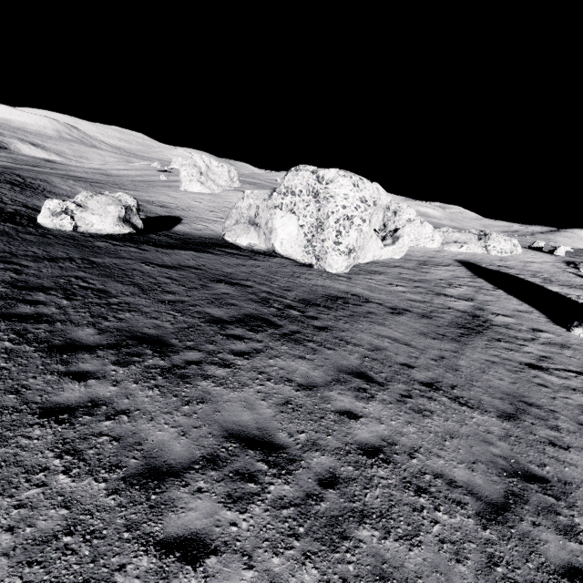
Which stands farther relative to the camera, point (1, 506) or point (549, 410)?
point (549, 410)

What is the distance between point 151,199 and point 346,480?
170ft

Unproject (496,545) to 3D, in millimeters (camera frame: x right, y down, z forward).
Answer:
(3243, 4005, 4602)

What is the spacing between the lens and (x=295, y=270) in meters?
21.0

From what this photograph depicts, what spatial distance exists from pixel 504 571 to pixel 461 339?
10910mm

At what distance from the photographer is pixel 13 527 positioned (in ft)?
11.1

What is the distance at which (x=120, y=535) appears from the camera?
3.56 metres

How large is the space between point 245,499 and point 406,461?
335cm

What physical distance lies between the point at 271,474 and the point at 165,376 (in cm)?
321

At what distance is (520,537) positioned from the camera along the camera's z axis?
482 centimetres

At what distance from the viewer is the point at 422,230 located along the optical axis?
3650cm

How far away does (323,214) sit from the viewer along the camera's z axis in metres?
20.4

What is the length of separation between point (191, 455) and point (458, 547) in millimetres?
4353

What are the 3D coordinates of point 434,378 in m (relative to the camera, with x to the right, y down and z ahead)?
(4.69, 2.84, 9.53)

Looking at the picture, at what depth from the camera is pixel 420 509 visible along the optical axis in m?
4.87

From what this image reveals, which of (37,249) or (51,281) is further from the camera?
(37,249)

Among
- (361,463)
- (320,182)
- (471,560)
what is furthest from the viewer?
(320,182)

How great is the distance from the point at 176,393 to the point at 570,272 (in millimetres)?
41653

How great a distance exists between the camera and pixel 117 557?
11.0 feet

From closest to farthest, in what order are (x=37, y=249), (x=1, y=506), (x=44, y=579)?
(x=44, y=579) < (x=1, y=506) < (x=37, y=249)

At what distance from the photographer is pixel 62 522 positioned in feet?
11.6

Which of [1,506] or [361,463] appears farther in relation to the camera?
[361,463]

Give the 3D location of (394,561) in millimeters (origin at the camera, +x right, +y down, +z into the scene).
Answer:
(1423, 3717, 4012)
